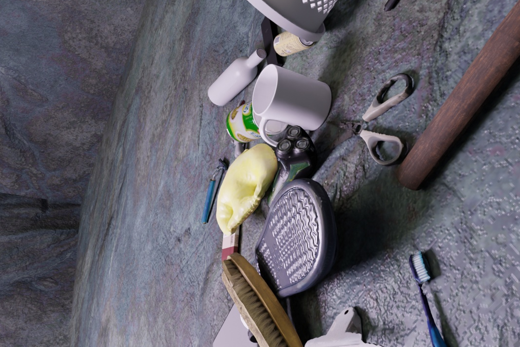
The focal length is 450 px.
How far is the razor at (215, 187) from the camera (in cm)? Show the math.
Edge pixels: (224, 158), (201, 222)
Physical size across the line of sight ≈ 14.4 cm
Apparent size = √((224 - 201)² + (222 - 158)²) = 68 px
Depth = focal length · physical size / apparent size = 450 · 14.4 / 68 = 95.3 cm
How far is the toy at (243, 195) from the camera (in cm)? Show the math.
Edge pixels: (267, 144), (219, 227)
Physical size across the line of sight ≈ 16.0 cm
Apparent size = √((267 - 219)² + (227 - 144)²) = 96 px
Depth = focal length · physical size / apparent size = 450 · 16.0 / 96 = 75.0 cm
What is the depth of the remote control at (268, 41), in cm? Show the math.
Edge pixels: (266, 17), (276, 65)
Physical size across the line of sight ≈ 9.1 cm
Apparent size = √((276 - 266)² + (65 - 17)²) = 49 px
Depth = focal length · physical size / apparent size = 450 · 9.1 / 49 = 83.6 cm
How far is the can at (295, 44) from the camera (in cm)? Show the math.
Edge pixels: (278, 54), (313, 42)
Physical size across the line of sight ≈ 6.2 cm
Apparent size = √((313 - 278)² + (54 - 42)²) = 37 px
Depth = focal length · physical size / apparent size = 450 · 6.2 / 37 = 75.4 cm
